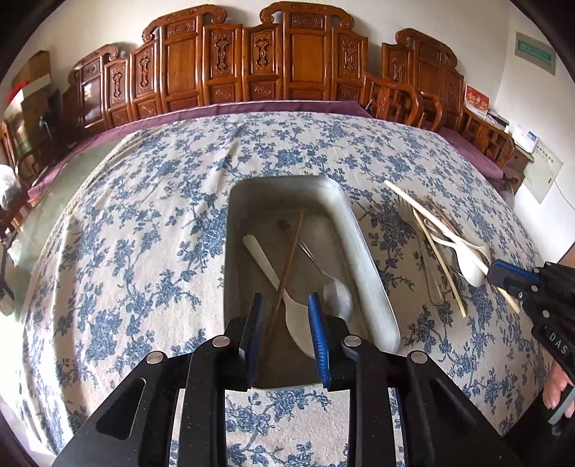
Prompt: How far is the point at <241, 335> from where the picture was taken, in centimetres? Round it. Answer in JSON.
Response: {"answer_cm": 8}

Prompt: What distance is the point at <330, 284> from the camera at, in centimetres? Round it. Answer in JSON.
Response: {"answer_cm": 22}

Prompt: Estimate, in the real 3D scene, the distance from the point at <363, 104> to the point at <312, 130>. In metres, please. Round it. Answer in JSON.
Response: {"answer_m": 0.84}

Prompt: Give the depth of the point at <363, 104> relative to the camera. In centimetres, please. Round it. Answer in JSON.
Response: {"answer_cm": 101}

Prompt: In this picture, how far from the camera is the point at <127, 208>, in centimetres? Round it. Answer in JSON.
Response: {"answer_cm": 28}

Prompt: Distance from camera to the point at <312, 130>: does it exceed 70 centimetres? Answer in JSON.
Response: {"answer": false}

